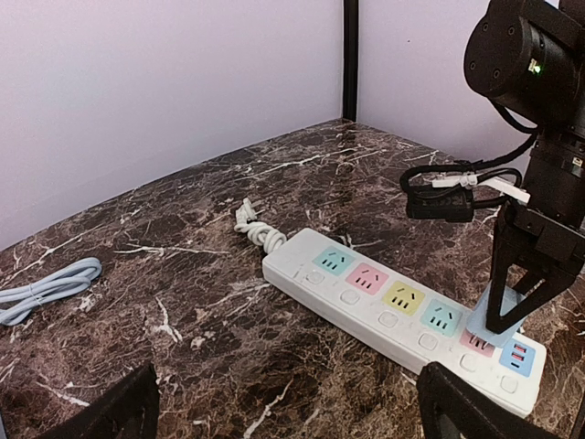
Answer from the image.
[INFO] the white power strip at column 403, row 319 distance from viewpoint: 25.6 cm
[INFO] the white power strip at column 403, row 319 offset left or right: right by 10.2 cm
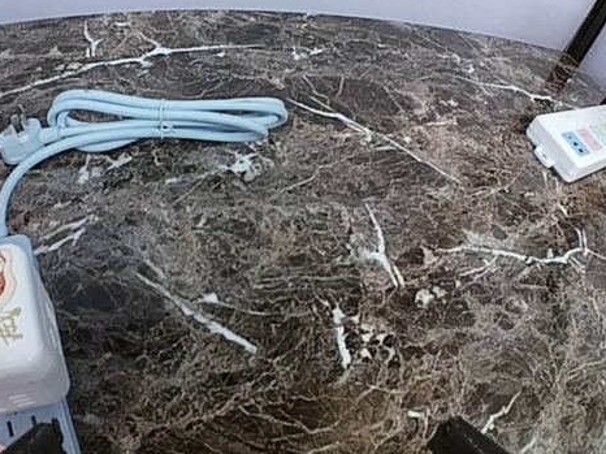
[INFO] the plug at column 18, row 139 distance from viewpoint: 28.5 cm
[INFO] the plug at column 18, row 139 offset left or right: left by 16.3 cm
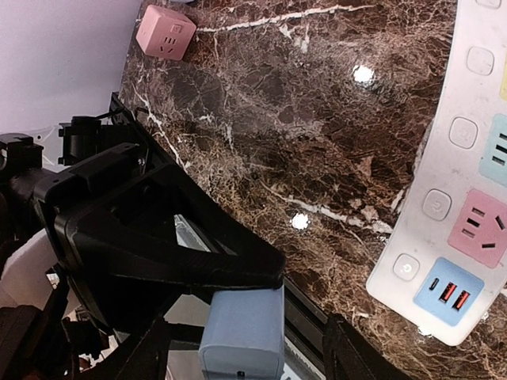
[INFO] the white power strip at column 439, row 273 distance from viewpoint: 12.2 cm
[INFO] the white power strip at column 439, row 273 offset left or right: right by 10.9 cm
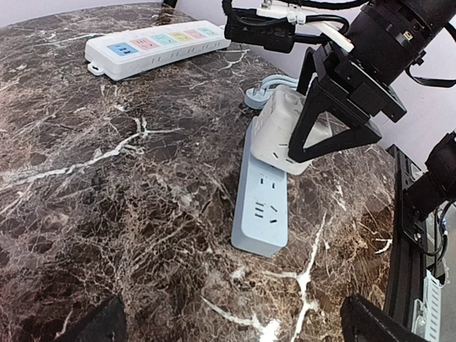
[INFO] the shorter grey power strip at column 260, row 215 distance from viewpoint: 22.4 cm
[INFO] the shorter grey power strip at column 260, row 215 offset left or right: right by 2.2 cm
